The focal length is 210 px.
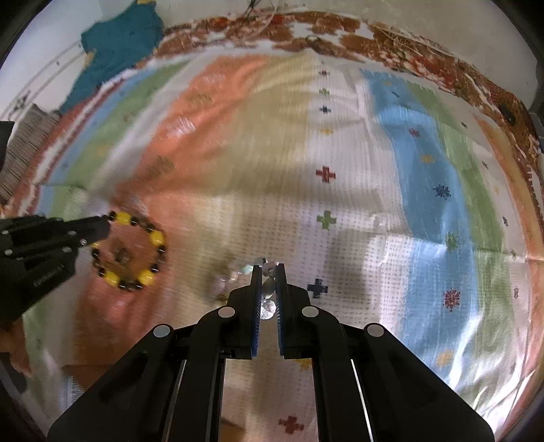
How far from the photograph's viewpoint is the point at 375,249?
0.15 m

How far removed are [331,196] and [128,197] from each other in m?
0.21

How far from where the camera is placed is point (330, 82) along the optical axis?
0.28 m

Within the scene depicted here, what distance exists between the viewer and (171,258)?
0.17 metres

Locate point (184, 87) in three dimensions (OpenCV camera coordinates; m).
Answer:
(-0.155, -0.239, 0.292)

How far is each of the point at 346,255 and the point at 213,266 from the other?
0.361 ft

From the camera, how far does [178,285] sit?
16.1cm

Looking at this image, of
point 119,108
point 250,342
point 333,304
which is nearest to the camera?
point 250,342

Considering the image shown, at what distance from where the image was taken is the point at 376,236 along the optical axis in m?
0.16

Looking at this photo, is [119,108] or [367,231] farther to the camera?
[119,108]

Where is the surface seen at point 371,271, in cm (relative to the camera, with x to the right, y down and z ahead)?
(8.1, 3.9, 15.1)

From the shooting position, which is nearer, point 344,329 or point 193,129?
point 344,329

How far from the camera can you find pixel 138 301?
0.506 ft

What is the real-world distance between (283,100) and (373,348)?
29.7cm

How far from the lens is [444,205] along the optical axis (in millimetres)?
171

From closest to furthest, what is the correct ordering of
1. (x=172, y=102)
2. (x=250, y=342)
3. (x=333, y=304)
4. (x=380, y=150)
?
(x=250, y=342) → (x=333, y=304) → (x=380, y=150) → (x=172, y=102)

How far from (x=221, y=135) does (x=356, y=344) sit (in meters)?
0.24

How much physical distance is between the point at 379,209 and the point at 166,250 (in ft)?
0.65

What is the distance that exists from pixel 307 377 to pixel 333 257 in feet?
0.32

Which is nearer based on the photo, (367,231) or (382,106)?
(367,231)

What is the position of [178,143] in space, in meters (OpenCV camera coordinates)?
(-0.117, -0.100, 0.233)

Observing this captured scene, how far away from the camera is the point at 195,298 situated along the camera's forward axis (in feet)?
0.51

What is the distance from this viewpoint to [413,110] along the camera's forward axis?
0.850 ft
